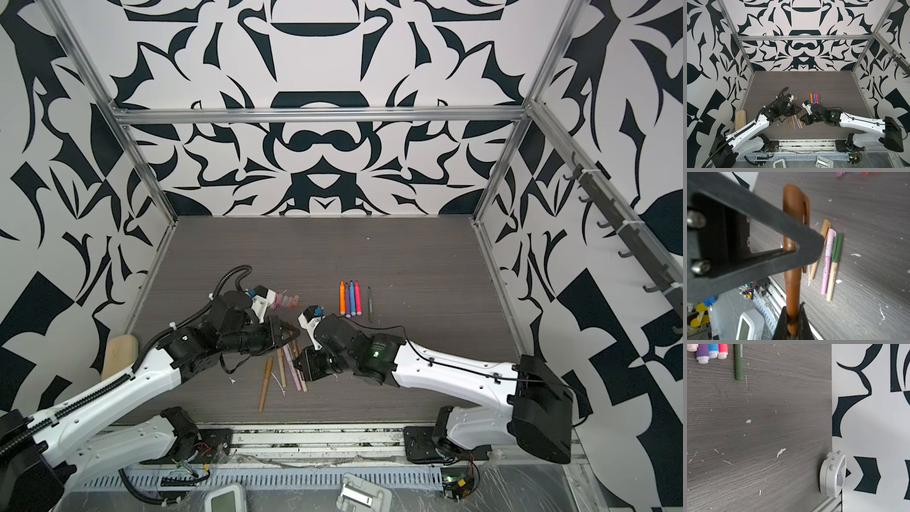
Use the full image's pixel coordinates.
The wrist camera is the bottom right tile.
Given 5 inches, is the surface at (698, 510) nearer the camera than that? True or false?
false
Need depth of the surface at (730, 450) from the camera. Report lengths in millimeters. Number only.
314
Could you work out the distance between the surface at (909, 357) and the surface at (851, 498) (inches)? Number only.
15.1
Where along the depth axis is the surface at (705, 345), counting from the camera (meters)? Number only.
0.256
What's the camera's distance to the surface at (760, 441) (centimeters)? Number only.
38.2
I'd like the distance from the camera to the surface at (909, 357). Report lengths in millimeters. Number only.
677
